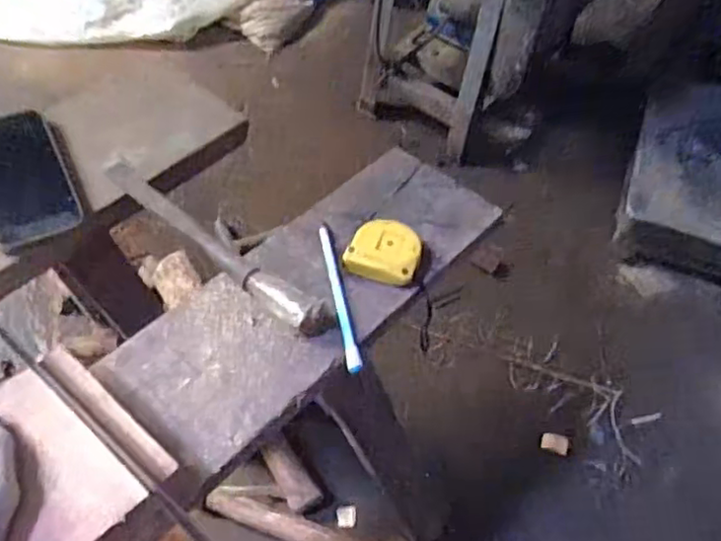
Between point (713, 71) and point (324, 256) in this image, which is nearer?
point (324, 256)

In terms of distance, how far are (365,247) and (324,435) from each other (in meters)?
0.444

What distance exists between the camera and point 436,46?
1353mm

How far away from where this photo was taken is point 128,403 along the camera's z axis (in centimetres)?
46.3

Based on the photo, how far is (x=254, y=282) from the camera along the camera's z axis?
515 millimetres

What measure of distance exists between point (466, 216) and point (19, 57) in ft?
4.158

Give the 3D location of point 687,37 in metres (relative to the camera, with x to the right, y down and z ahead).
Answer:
(0.672, -0.478, 1.376)

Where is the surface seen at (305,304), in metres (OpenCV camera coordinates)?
(-0.043, 0.027, 0.501)

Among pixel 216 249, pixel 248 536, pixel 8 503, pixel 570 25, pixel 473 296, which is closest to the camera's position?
pixel 8 503

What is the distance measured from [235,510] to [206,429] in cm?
43.7

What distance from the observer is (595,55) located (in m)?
1.537

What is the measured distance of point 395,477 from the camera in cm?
88.7

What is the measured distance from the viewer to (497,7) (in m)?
1.065

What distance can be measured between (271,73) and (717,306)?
101.3cm

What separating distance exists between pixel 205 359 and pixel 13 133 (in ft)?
1.028

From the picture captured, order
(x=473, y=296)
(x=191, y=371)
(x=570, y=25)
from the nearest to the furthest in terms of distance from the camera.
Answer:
(x=191, y=371) → (x=473, y=296) → (x=570, y=25)

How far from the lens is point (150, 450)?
0.409m

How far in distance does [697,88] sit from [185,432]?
1.324 meters

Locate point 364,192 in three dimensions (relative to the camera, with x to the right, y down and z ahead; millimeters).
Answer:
(4, -75, 625)

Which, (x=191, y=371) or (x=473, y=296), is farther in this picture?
(x=473, y=296)

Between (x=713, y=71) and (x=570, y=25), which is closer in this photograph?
(x=713, y=71)

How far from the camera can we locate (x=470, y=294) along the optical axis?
44.45 inches

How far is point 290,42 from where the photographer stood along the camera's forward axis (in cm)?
148.0
